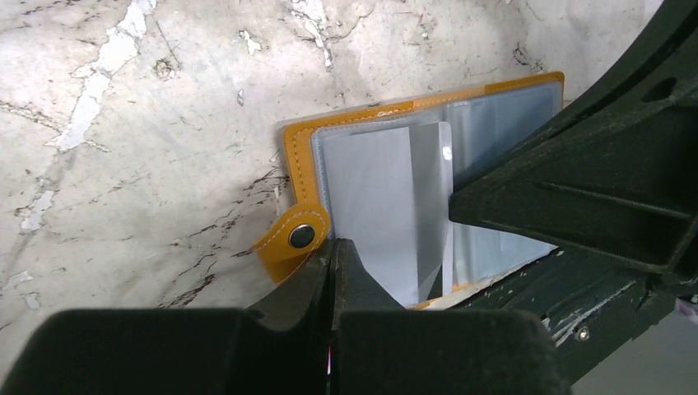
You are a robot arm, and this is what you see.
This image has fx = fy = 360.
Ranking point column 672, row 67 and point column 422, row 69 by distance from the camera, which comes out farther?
Point column 422, row 69 is the farther one.
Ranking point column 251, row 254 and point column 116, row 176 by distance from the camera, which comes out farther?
Point column 251, row 254 is the farther one.
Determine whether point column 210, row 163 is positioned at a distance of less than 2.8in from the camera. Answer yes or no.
No
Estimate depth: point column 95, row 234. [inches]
4.6in.
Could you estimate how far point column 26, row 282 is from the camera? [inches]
4.4in.
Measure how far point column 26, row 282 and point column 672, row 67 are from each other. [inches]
roughly 8.5in
